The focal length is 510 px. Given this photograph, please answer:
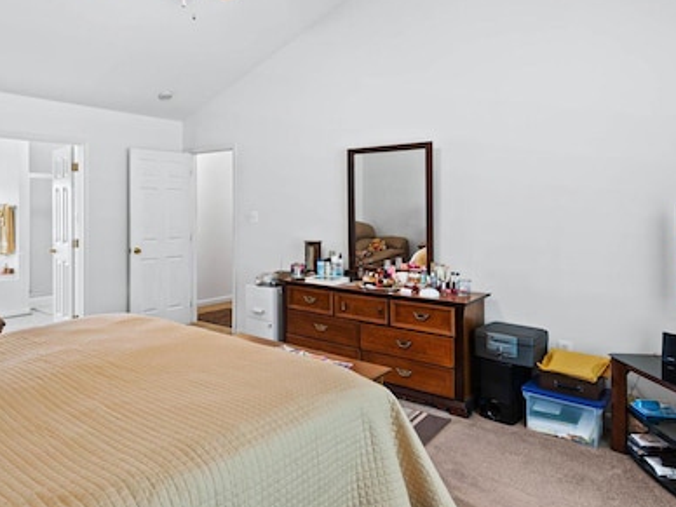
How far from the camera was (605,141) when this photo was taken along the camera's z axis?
3.36m

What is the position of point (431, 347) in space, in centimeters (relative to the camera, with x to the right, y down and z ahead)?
(61, 61, 352)

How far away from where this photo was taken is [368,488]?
1731mm

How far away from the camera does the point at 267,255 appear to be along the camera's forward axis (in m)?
5.03

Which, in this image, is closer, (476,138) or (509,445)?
(509,445)

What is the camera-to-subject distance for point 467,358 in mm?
3501

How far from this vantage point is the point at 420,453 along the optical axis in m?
1.89

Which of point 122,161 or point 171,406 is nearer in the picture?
point 171,406

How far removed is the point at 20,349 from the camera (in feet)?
6.84

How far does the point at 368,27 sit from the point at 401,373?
2.85m

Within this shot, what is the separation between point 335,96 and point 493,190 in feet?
5.44

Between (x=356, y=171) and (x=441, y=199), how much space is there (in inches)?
31.1

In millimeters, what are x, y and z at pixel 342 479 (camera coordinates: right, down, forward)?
(7, 694, 1647)

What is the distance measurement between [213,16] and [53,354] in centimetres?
307

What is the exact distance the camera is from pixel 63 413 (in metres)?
1.47

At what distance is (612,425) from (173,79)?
14.5 feet

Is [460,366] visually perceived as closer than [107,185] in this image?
Yes

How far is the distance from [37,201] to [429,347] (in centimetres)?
548

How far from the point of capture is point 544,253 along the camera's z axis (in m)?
3.63

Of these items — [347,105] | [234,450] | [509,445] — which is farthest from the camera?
[347,105]

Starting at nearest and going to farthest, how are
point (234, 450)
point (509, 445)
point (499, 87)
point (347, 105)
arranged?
point (234, 450) → point (509, 445) → point (499, 87) → point (347, 105)

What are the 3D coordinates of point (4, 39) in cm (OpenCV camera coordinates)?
(-245, -157, 341)

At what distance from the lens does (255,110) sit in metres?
5.00
